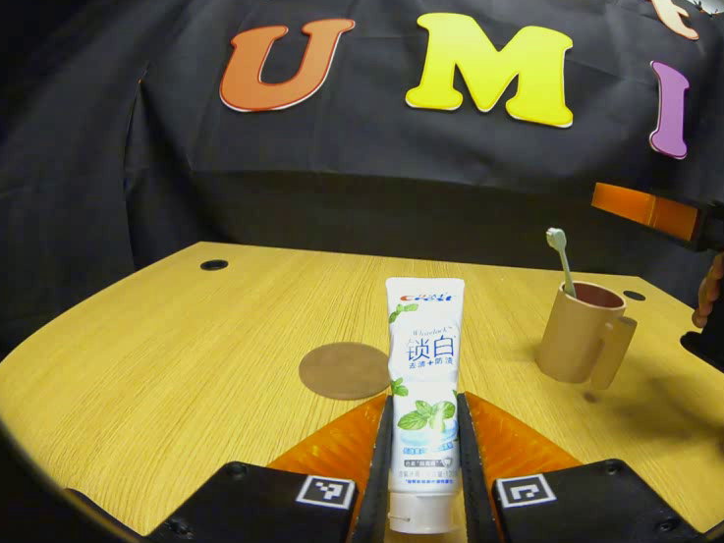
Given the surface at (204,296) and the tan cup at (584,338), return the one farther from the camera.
surface at (204,296)
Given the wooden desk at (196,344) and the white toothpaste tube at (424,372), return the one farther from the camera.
wooden desk
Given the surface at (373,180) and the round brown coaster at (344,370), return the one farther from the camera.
surface at (373,180)
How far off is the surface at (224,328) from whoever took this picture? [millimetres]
341
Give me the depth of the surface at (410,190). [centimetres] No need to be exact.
56
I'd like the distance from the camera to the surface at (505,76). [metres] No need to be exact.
0.46
